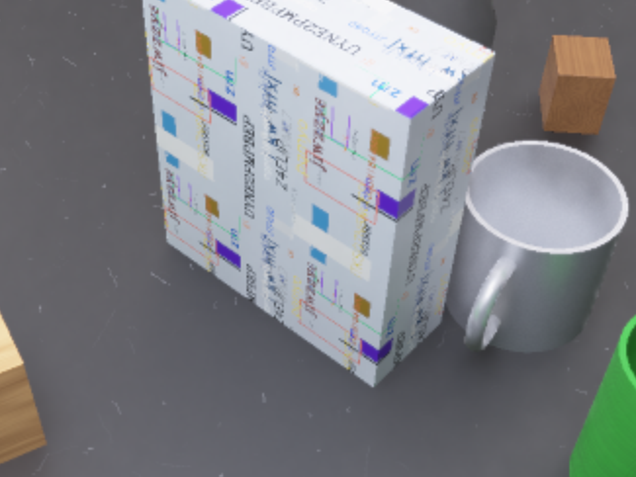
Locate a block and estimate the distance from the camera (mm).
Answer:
(576, 85), 698 mm

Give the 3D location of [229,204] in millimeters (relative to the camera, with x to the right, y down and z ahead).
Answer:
(-49, -19, 563)

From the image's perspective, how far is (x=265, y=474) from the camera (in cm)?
52.6

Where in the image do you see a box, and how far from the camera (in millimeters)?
[312, 143], 483 millimeters

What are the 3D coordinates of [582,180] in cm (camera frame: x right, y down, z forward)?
(15.1, -3.3, 59.2)

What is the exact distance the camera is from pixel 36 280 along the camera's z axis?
24.10 inches

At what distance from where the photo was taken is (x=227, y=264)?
0.601 meters

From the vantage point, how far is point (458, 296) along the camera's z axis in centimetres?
59.0

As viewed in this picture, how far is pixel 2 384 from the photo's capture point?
0.483 meters

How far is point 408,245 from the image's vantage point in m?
0.499

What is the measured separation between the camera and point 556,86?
2.297ft

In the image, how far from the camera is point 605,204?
0.582m
